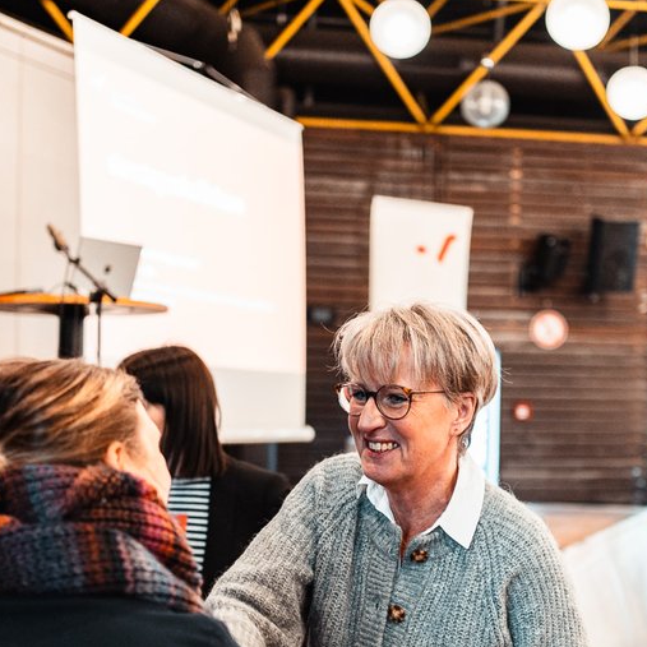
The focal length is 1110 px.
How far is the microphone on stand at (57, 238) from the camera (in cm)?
379.7
